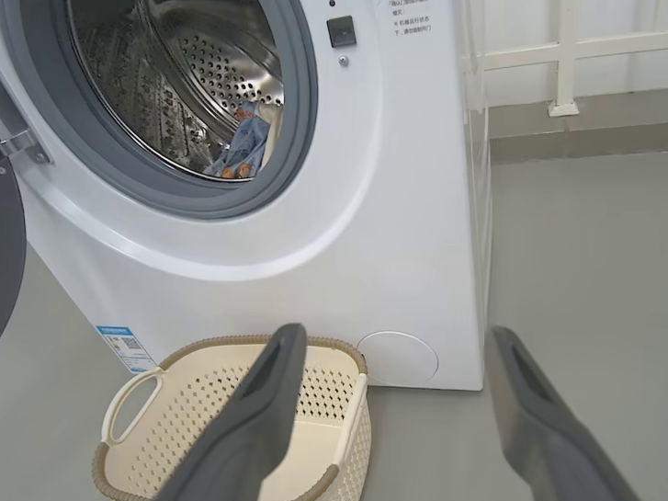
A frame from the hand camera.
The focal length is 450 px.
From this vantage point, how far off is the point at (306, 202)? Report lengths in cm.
48.0 cm
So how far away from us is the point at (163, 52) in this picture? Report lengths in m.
0.738 m
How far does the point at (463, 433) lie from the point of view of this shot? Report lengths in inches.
20.5 in
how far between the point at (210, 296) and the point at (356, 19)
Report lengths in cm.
36.7 cm
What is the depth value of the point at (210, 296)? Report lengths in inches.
22.9 in
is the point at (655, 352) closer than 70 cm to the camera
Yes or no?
yes
